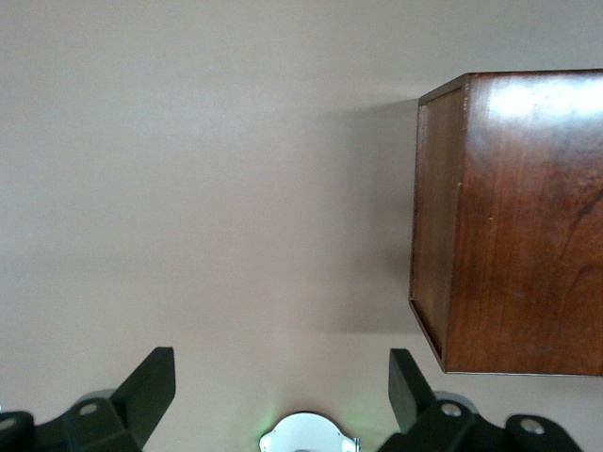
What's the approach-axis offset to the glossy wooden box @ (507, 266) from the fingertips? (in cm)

24.3

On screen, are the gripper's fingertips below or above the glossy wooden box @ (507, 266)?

below

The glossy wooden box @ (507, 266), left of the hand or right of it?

right

